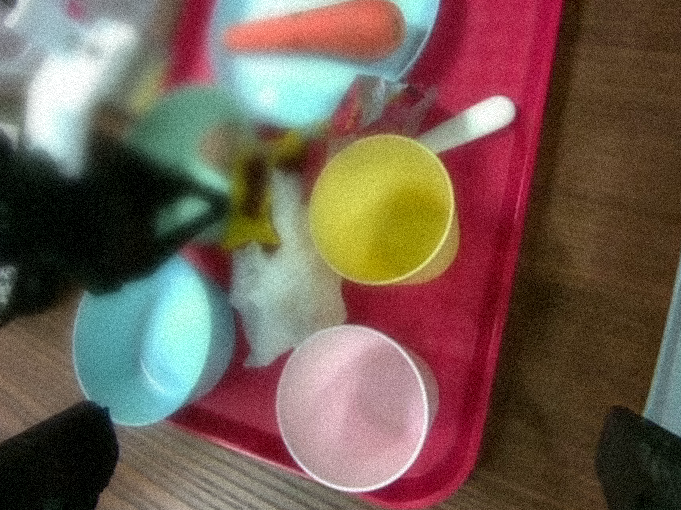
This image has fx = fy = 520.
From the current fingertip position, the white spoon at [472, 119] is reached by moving 7.5 centimetres right, 0.6 centimetres up and 25.7 centimetres forward.
